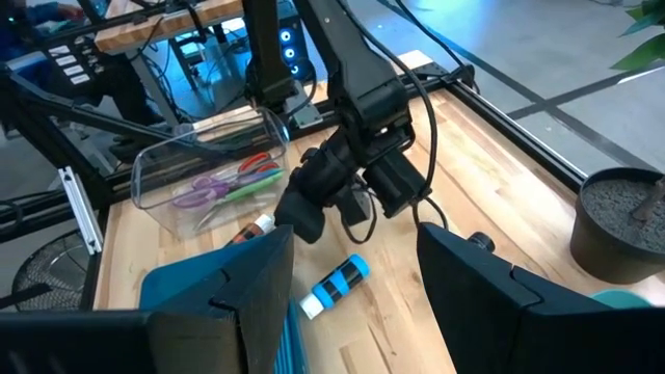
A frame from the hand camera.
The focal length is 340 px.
<question>Which way should I jog the tool to line it up with the white cap located at (310, 304), left or right?
[A] right
[B] left</question>
<answer>B</answer>
<question>How far does the TCP still need to travel forward to reach the level of the white cap located at (310, 304)?
[A] 24.4 cm
[B] 7.7 cm
[C] 13.7 cm</question>
<answer>A</answer>
<question>In the eye-in-hand camera, how far vertically is the white cap located at (310, 304) from the gripper's approach line?
[A] 23.1 cm up
[B] 23.1 cm down</question>
<answer>B</answer>
<question>my fingertips and the paint bottle located at (349, 273): how far apart?
[A] 34.2 cm
[B] 62.6 cm
[C] 18.6 cm</question>
<answer>A</answer>
